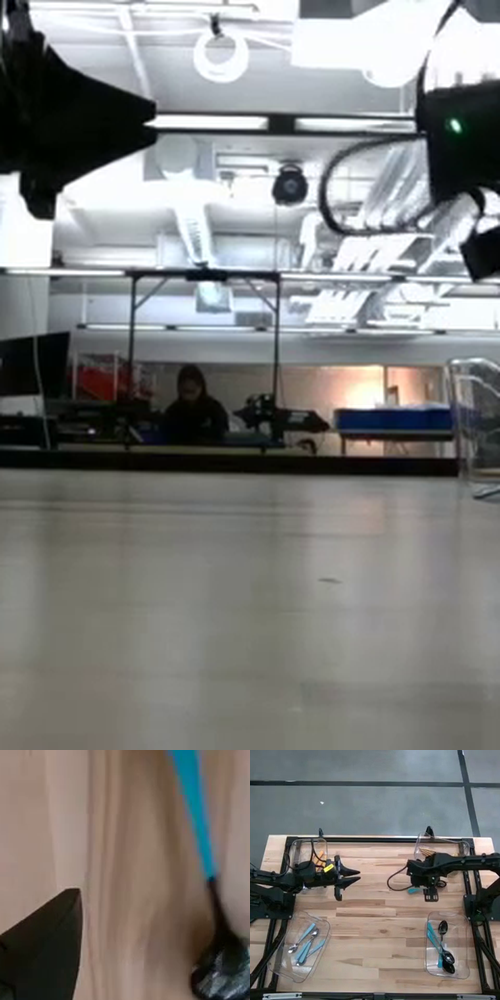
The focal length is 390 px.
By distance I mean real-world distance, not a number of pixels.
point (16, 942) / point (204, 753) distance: 4.4in
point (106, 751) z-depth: 5.9in
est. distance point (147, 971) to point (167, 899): 1.7in
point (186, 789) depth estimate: 6.2in
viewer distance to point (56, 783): 6.1in
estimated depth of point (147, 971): 8.0in
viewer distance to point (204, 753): 5.9in
